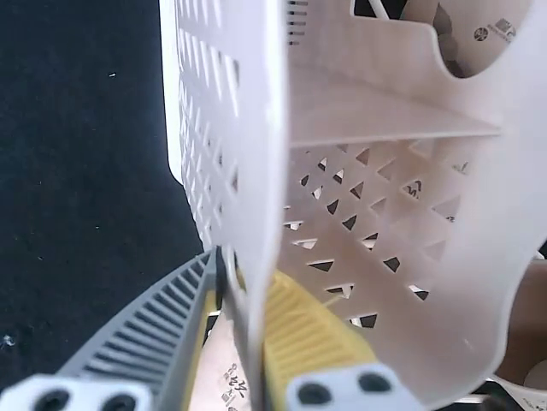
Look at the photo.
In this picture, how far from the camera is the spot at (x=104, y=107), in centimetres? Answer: 28.0 centimetres
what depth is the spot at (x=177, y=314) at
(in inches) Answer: 4.0 inches
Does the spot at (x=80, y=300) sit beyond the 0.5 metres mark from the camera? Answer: No
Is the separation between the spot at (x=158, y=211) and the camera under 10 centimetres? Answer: No
